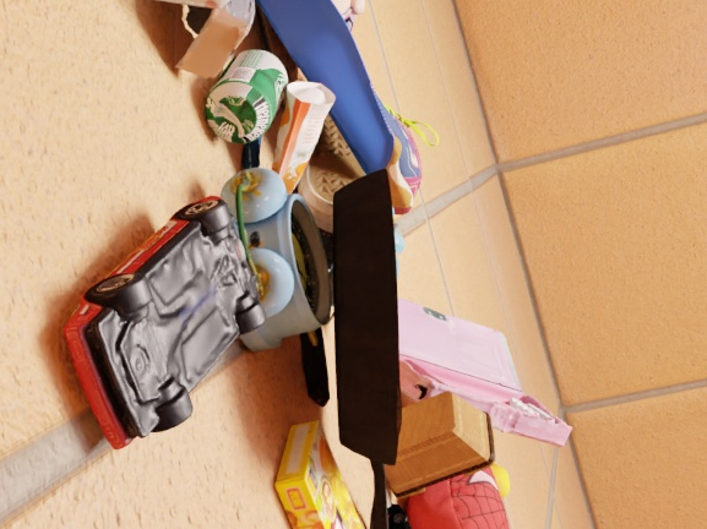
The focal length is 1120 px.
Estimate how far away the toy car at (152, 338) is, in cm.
63.7
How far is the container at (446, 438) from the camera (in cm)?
108.9
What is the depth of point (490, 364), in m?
1.208
